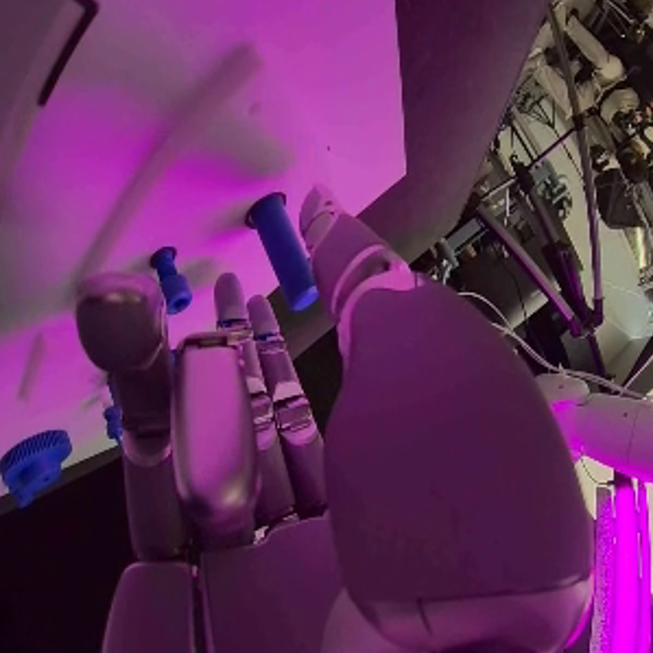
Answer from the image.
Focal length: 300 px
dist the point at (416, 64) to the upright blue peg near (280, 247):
10.0 cm
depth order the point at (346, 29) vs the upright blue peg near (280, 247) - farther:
the upright blue peg near (280, 247)
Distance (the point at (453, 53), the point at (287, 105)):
10.2 cm
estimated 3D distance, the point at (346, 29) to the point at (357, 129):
5.5 cm
